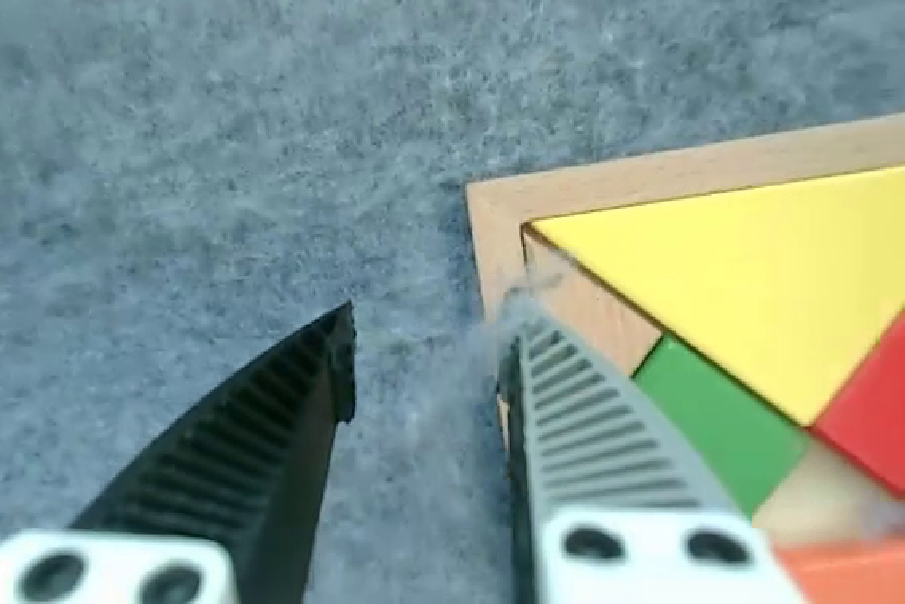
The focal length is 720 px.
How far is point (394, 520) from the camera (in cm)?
15.9
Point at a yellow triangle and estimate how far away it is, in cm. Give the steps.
Position in the image: (779, 278)
Opposite edges: (718, 193), (746, 382)
Span in pixels = sqrt((746 - 718)^2 + (382 - 193)^2) = 191 px
Actual span ≈ 3.8 cm
Depth = focal length * actual span / span in pixels = 720 * 3.8 / 191 = 14.3 cm
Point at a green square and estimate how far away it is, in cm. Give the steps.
Position in the image: (751, 445)
Opposite edges: (644, 360), (782, 479)
Span in pixels = sqrt((782 - 644)^2 + (479 - 360)^2) = 182 px
Actual span ≈ 3.5 cm
Depth = focal length * actual span / span in pixels = 720 * 3.5 / 182 = 13.8 cm
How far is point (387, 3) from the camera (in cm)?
15.5
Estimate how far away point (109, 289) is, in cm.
16.3
